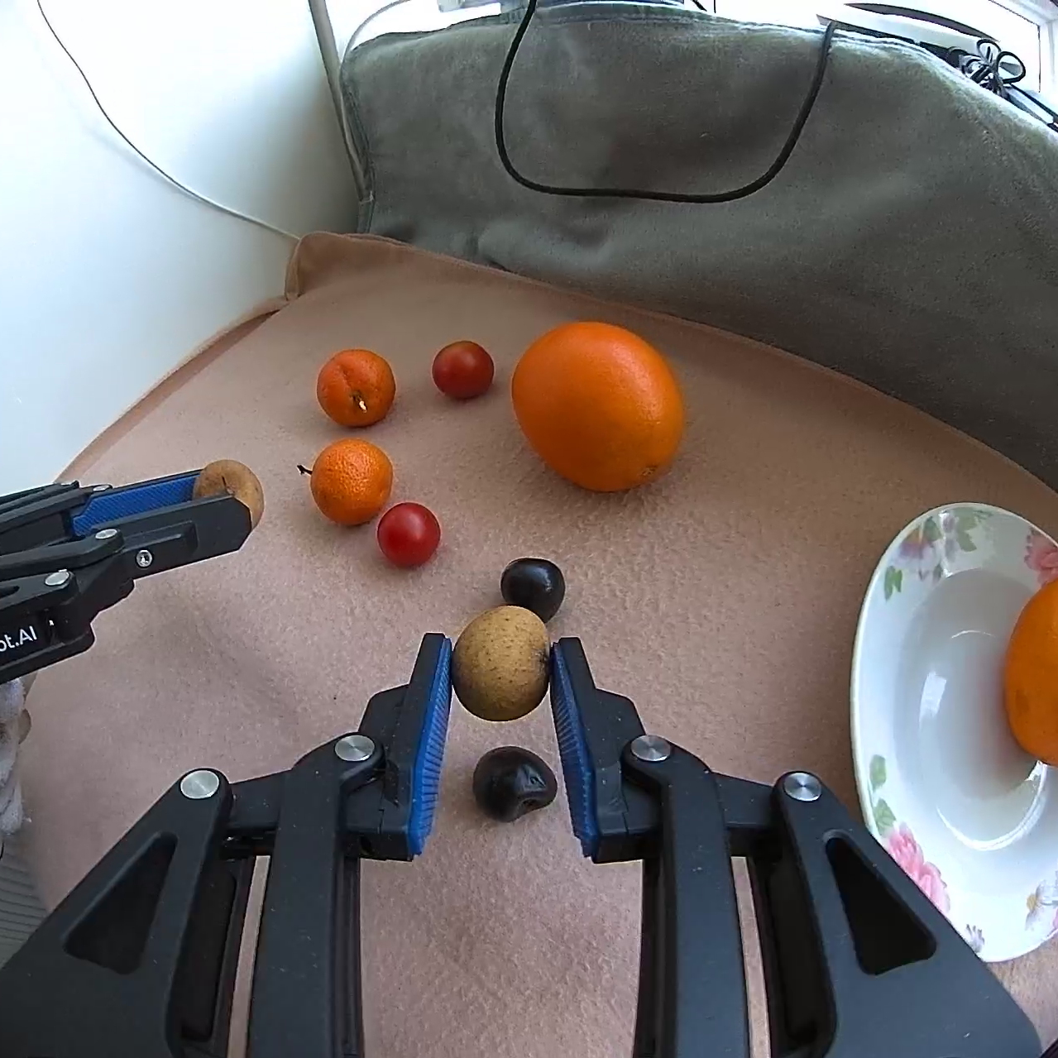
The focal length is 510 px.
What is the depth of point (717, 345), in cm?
24.7
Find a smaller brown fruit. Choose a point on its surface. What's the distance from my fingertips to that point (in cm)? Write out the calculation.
Where the fingertips would meet: at (498, 663), depth ≈ 12.9 cm
Smaller brown fruit: at (502, 651), depth ≈ 11.0 cm
Forward = object depth - fingertip depth = 11.0 - 12.9 = -1.9 cm
Right of the fingertips ≈ 0.1 cm
Down from the fingertips ≈ -0.8 cm
Total distance = √(forward² + right² + down²) = √((-1.9)² + 0.1² + (-0.8)²) = 2.1 cm
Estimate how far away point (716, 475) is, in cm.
20.5
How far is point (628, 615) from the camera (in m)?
0.173
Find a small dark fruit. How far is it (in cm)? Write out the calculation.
Location: (530, 584)
Edges: (505, 570), (563, 600)
Size in the image = √((563 - 505)² + (600 - 570)²) = 65 px
Actual size ≈ 2.2 cm
Depth = focal length · actual size / size in the image = 510 · 2.2 / 65 = 17.3 cm
